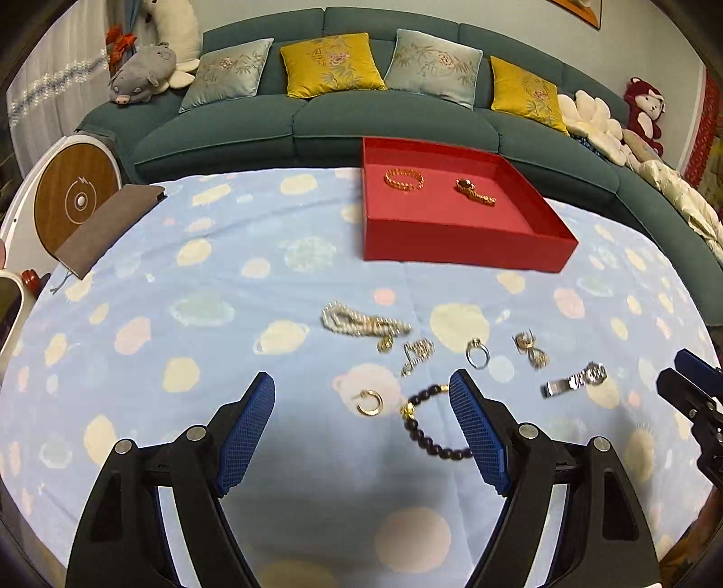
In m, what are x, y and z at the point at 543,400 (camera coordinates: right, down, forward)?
(0.145, 0.077, 0.181)

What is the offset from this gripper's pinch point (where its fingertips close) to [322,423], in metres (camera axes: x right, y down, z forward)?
(-0.026, 0.043, 0.039)

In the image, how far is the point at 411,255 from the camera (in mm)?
260

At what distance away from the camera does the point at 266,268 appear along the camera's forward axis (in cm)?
25.7

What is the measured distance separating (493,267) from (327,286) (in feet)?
0.56

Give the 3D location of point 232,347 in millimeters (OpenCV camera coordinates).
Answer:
(-102, 34, 201)

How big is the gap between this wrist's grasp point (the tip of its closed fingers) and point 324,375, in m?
0.07

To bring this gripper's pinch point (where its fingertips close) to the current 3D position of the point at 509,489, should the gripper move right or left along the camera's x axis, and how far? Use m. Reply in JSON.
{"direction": "right", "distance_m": 0.041}

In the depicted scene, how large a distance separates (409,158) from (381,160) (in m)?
0.05

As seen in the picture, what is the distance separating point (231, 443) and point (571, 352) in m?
0.28

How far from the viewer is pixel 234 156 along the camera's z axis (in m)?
0.80

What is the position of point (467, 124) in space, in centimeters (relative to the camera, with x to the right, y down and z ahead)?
(35.8, -61.4, 77.0)

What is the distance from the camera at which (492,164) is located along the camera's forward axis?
1.310 ft

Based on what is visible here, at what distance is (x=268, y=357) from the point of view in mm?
198

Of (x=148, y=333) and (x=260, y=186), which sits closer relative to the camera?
(x=148, y=333)

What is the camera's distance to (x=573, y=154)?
77.3 centimetres

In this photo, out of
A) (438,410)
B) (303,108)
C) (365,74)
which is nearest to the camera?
(438,410)

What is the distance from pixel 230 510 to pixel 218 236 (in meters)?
0.28

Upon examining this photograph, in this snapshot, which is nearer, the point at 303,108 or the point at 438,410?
the point at 438,410

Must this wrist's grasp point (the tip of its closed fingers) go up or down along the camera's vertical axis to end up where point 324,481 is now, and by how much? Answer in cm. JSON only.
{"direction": "down", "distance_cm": 7.4}

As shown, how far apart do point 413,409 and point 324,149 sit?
0.86 metres

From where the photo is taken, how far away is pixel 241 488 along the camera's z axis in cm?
13.6

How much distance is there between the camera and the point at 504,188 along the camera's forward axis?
0.39m

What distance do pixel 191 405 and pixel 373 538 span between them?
0.15 m

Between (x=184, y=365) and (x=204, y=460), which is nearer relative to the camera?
(x=204, y=460)

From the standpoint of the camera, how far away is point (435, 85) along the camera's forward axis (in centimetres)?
91.0

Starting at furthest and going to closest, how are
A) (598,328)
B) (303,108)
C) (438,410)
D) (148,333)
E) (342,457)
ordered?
(303,108), (598,328), (148,333), (438,410), (342,457)
